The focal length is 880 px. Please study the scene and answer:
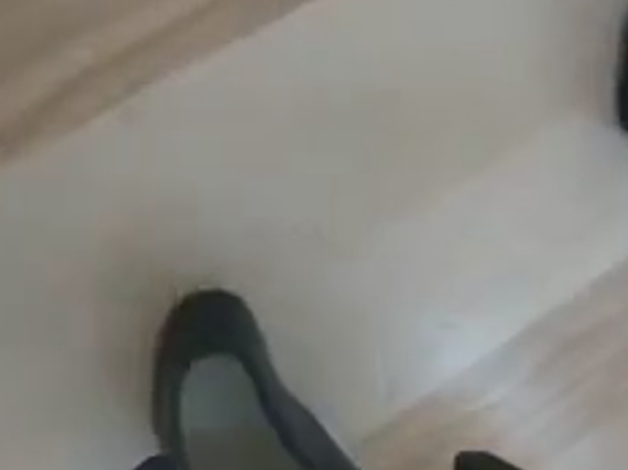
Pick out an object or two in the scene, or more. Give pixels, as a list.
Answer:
- black ring (256, 438)

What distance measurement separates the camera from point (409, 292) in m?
0.173

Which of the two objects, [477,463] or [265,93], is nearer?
[477,463]

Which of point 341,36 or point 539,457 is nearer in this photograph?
point 341,36

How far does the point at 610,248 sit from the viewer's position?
0.203m

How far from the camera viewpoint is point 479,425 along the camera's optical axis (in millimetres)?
203

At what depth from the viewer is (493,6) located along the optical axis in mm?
159

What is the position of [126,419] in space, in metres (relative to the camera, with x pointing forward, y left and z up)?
(0.148, 0.032, -0.032)

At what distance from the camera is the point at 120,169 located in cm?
13.2

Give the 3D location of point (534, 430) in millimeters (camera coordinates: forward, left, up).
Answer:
(214, -53, -48)

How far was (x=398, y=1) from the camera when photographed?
14.7 cm

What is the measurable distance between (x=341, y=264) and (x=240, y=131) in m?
0.035

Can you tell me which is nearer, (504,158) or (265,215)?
(265,215)

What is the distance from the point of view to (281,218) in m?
0.151

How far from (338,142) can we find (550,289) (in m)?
0.071

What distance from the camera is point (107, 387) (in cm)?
14.4

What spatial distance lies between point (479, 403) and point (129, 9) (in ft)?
0.394

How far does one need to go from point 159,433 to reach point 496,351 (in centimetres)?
8.2
